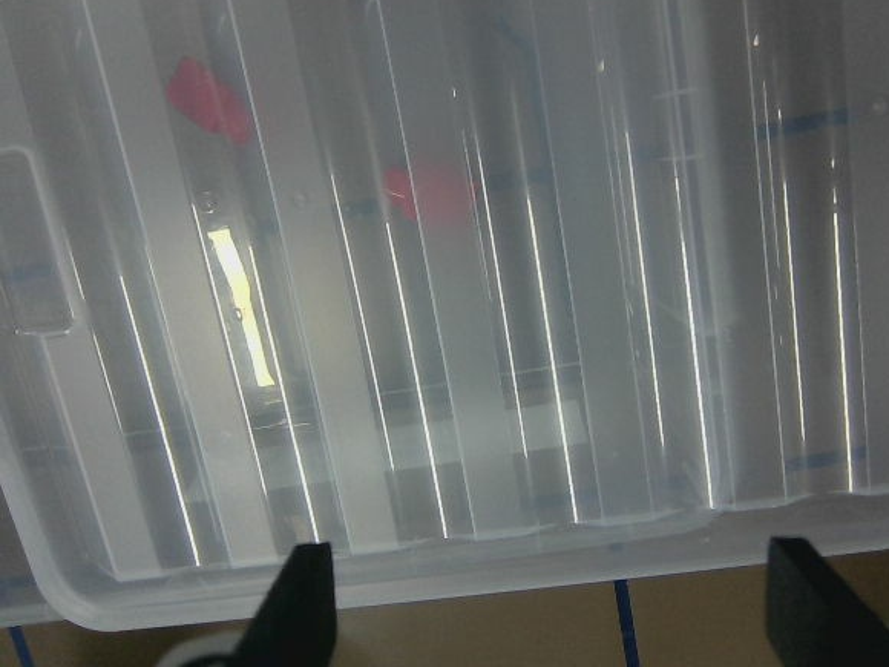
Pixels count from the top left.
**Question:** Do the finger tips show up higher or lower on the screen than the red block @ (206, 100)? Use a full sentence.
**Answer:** The finger tips are lower in the picture.

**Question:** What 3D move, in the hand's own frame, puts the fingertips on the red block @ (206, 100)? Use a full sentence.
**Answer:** The displacement from the fingertips to the red block @ (206, 100) in the end-effector frame is 13.8 cm left, 13.1 cm up and 16.1 cm forward.

